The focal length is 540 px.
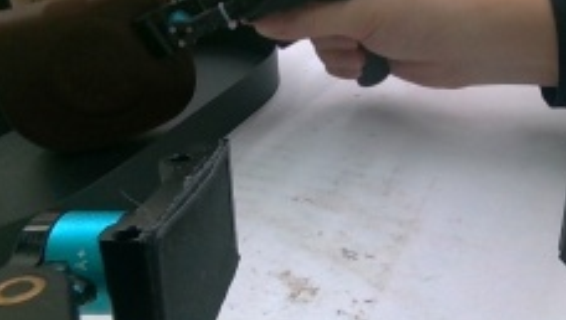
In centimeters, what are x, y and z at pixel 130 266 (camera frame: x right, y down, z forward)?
(-2.0, 1.4, 7.6)

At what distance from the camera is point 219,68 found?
44.1cm

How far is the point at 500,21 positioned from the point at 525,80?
0.147 feet

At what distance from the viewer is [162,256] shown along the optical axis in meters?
0.077

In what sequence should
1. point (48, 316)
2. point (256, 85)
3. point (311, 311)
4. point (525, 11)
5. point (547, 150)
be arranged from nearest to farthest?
point (48, 316), point (311, 311), point (525, 11), point (547, 150), point (256, 85)

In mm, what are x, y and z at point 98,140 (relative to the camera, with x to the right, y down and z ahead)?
(-106, -11, 332)

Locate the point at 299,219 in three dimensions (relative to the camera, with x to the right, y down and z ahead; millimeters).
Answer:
(9, 31, 279)

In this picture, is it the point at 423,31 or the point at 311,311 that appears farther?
the point at 423,31

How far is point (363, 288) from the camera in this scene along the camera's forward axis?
0.771ft

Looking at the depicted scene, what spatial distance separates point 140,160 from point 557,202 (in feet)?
0.726

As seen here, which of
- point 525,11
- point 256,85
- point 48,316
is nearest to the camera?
point 48,316

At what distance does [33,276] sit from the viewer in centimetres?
7.4

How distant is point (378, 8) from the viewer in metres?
0.302

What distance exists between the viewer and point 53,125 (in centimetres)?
31.8

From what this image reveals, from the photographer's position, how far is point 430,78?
1.079 feet

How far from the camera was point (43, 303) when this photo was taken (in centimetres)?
6.8

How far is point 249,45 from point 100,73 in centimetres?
17.0

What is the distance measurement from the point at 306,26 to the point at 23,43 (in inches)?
5.77

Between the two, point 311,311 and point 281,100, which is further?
point 281,100

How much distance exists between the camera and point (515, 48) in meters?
0.300

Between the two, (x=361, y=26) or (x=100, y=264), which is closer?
(x=100, y=264)

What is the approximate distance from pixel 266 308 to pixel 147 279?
0.163 meters
